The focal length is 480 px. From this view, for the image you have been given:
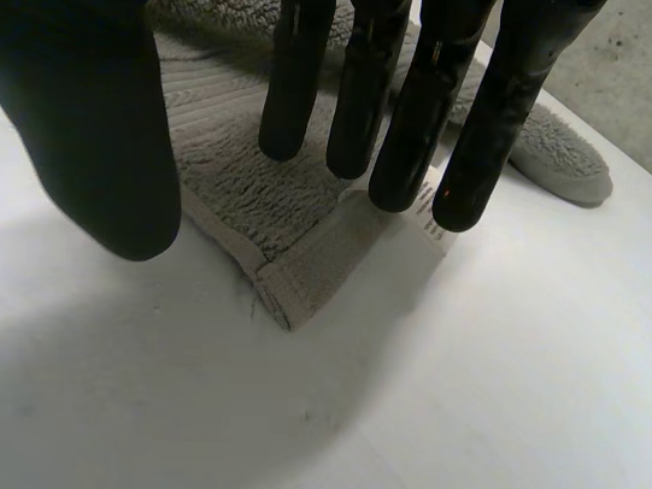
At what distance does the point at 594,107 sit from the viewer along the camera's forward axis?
53.9 cm

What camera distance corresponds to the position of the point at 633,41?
0.503 metres

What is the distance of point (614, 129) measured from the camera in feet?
1.751

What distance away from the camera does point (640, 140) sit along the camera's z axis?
1.715 ft

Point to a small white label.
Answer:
(427, 230)

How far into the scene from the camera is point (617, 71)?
518 millimetres

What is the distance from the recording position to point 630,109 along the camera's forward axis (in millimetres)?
521

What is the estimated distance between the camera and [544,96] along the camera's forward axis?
540 mm

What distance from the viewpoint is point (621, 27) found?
50.6 cm
